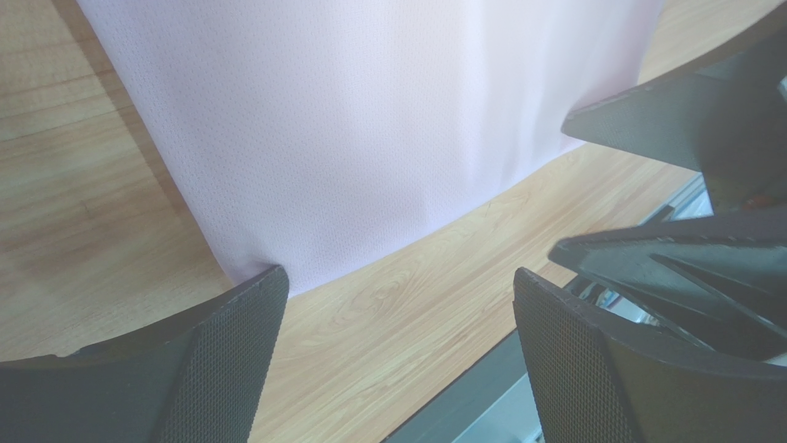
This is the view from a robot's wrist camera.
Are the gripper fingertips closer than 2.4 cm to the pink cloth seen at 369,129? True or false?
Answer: false
